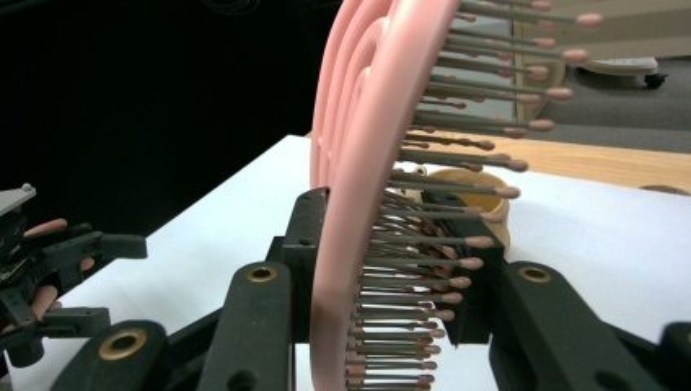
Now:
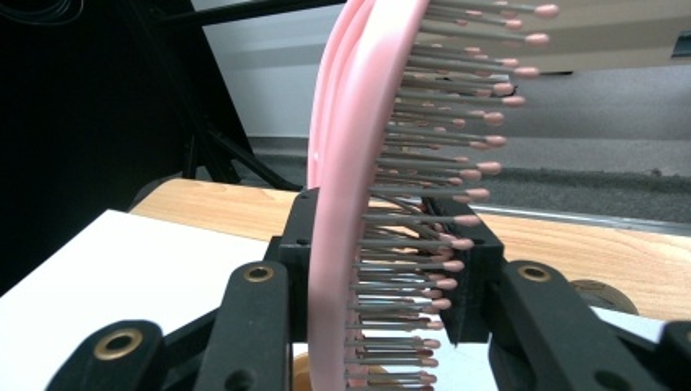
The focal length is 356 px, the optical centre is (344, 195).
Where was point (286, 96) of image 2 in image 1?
hidden
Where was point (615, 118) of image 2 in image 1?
out of view
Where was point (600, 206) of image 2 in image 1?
out of view
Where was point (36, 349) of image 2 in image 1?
[260, 199]
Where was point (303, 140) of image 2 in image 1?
hidden
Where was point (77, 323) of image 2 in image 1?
[281, 189]
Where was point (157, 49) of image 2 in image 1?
[308, 33]
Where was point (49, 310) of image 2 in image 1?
[263, 183]
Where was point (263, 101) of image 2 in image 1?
hidden
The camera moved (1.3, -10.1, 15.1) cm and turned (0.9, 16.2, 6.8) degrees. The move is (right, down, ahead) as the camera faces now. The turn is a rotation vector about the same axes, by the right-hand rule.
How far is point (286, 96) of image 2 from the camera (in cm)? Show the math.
In image 1: hidden, so can't triangulate
Depth by eye ≈ 150.6 cm
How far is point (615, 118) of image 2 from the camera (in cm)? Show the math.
In image 1: out of view, so can't triangulate
Depth by eye ≈ 138.1 cm
